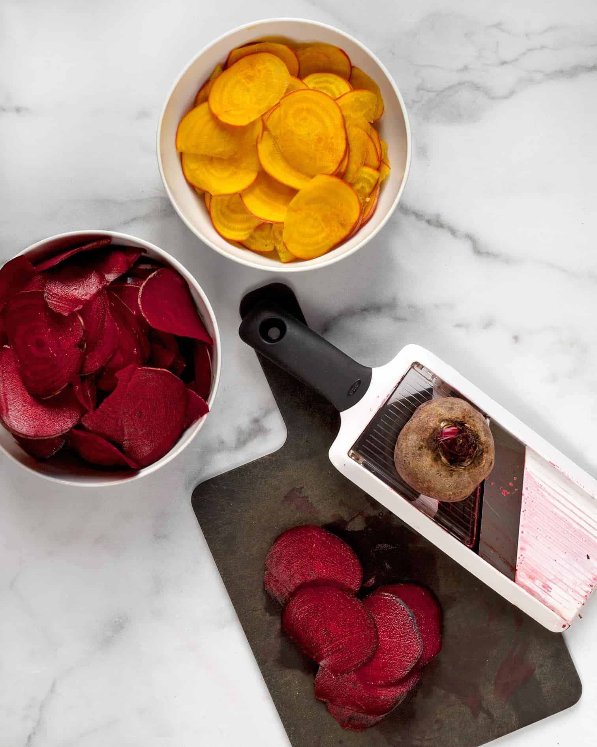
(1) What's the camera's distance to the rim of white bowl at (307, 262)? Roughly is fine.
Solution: 26 in
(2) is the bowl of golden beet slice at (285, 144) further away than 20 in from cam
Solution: yes
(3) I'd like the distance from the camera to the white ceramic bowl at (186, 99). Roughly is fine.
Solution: 26 in
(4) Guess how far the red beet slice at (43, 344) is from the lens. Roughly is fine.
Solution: 24 in
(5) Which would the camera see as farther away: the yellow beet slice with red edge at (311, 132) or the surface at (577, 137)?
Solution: the surface at (577, 137)
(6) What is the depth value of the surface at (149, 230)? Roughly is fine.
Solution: 28 in
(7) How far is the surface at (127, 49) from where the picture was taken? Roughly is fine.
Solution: 28 in
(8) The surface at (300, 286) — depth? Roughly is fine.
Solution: 29 in
